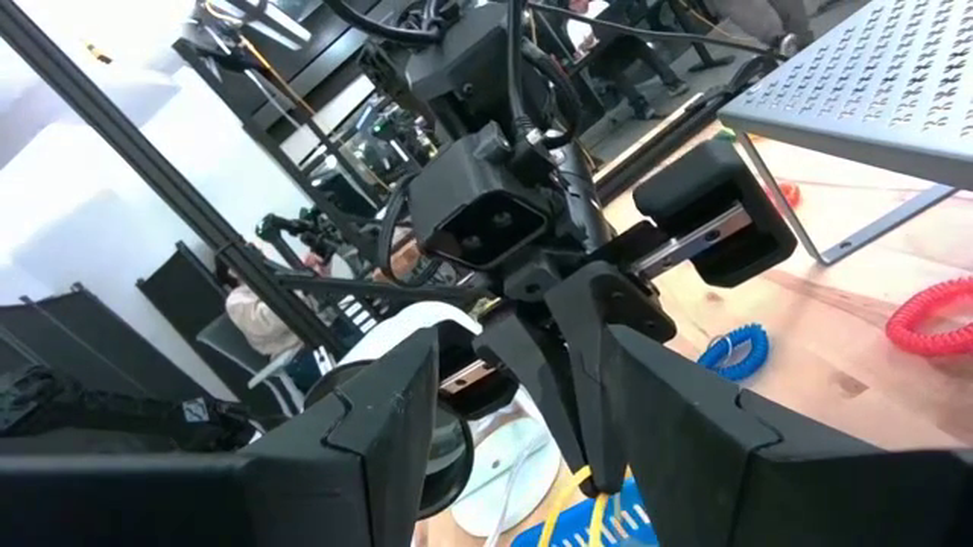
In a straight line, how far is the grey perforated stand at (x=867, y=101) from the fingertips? 21.0 centimeters
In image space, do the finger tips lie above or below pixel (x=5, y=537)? above
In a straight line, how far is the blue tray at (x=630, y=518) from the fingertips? 17.2 centimeters
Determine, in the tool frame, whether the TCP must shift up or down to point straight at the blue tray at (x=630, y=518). down
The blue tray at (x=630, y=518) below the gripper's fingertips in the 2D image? yes
